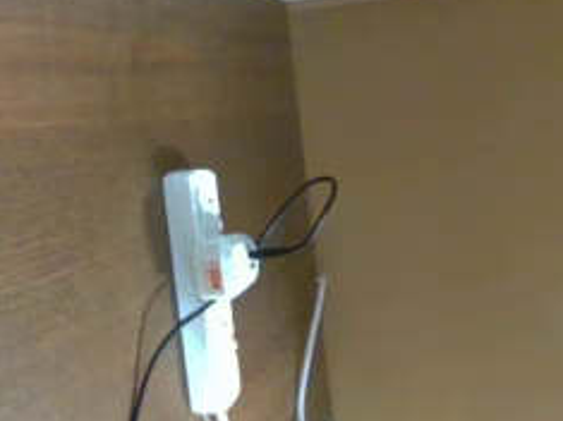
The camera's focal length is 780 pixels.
From the camera, how far is pixel column 528, row 161? Measure in mm. Digits only. 940
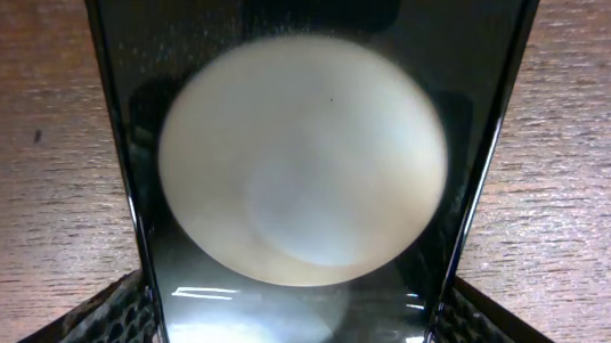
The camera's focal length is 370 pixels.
From the camera, how far is pixel column 168, row 300? Measure in mm. Digits only. 91
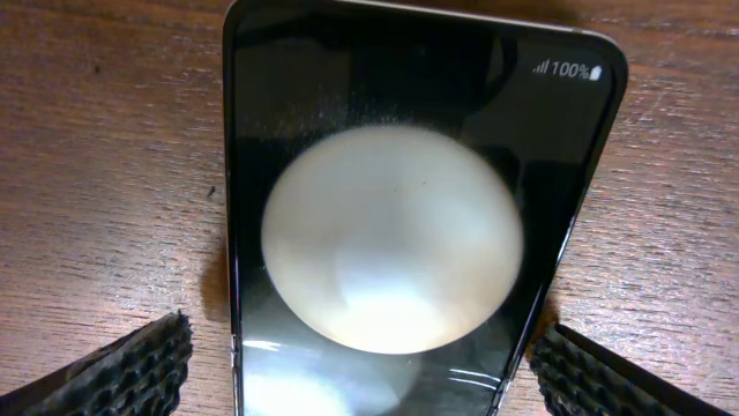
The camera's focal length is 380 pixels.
From the camera, how far is pixel column 45, row 287? Measure in mm. Digits only. 103
